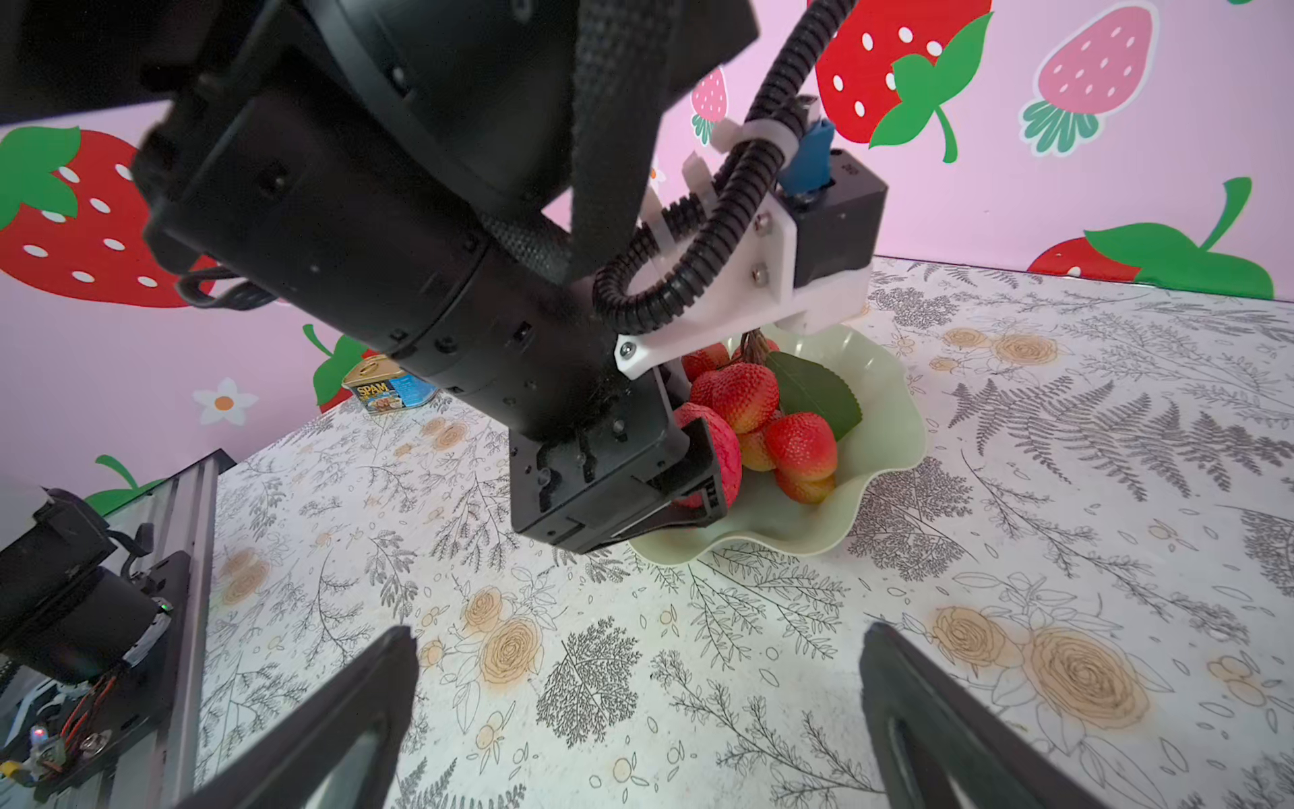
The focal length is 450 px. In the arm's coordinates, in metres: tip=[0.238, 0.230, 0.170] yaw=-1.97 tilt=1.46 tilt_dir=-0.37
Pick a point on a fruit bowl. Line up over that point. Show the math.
Fruit bowl: at (883, 445)
Where the gripper would land: below the picture
Gap right in the picture ≈ 0.120 m
Gap up in the picture ≈ 0.147 m
Picture right, in the arm's axes = (cos(yaw), sin(yaw)) = (cos(-1.97), sin(-1.97)) = (-0.389, -0.921)
Picture up, in the arm's axes = (-sin(yaw), cos(yaw)) = (0.921, -0.389)
Move = gap right × picture right + gap up × picture up = 0.120 × (-0.389, -0.921) + 0.147 × (0.921, -0.389) = (0.089, -0.168) m
Goal = tip + move = (0.238, 0.230) + (0.089, -0.168) = (0.327, 0.062) m
Distance to move = √(0.089² + (-0.168)²) = 0.190 m
Lined up to begin with (within 0.02 m)? 0.190 ≥ 0.02, so no
